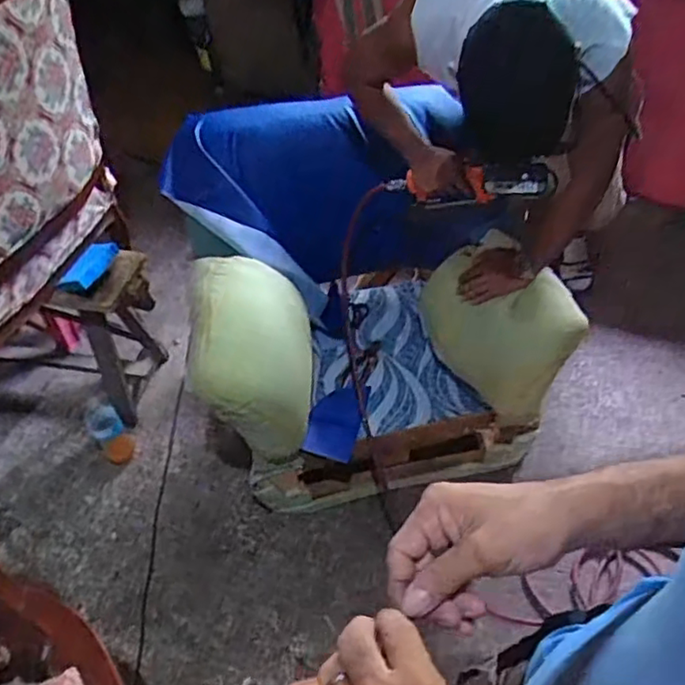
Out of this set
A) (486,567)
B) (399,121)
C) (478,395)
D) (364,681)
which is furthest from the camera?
(478,395)

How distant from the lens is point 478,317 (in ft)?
4.643

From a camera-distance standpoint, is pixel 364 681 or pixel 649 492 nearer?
pixel 364 681

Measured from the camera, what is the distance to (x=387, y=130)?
136.3 cm

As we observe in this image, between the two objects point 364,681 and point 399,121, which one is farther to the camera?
point 399,121

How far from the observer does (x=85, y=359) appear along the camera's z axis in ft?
6.339

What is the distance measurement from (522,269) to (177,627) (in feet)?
3.679

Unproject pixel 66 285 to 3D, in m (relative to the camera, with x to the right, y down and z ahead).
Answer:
(-0.636, -0.130, 1.461)

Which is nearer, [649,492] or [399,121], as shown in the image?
[649,492]

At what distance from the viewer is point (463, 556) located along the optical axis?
39.4 cm

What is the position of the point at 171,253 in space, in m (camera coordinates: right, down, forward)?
(-0.637, -0.331, 2.362)

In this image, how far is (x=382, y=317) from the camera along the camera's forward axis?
1.734m

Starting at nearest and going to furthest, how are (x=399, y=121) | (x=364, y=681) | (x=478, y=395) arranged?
(x=364, y=681) → (x=399, y=121) → (x=478, y=395)

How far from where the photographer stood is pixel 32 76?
1.277 m

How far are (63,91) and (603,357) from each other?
1573mm

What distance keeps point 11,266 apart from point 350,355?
800 mm

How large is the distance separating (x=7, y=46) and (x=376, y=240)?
34.94 inches

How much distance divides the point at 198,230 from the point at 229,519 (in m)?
0.735

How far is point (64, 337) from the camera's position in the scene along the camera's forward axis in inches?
82.18

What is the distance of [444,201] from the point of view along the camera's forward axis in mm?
1431

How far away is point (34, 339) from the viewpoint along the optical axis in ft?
6.836

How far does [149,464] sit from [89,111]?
930 mm

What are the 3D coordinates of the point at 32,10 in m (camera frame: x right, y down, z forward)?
(-0.607, -0.649, 1.241)
